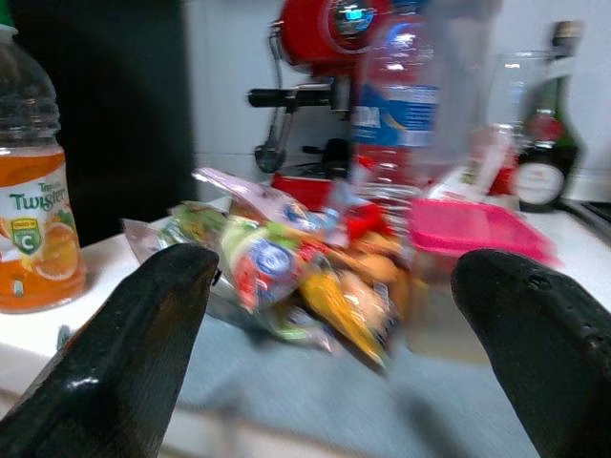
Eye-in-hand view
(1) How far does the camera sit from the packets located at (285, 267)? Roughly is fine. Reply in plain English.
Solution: Somewhere near 0.19 metres.
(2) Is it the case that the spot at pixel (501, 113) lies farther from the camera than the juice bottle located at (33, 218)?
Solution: yes
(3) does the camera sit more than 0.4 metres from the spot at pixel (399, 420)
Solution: no
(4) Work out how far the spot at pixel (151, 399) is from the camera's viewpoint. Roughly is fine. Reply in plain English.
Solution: The spot at pixel (151, 399) sits about 0.07 metres away.
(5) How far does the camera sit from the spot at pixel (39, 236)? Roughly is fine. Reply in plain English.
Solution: That's 0.24 metres.
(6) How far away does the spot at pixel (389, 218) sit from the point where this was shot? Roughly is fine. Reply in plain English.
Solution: About 0.24 metres from the camera.
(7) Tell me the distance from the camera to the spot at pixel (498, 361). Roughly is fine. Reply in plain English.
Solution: Roughly 0.08 metres from the viewpoint.
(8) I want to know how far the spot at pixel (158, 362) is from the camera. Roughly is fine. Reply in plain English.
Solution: I'd estimate 0.07 metres.
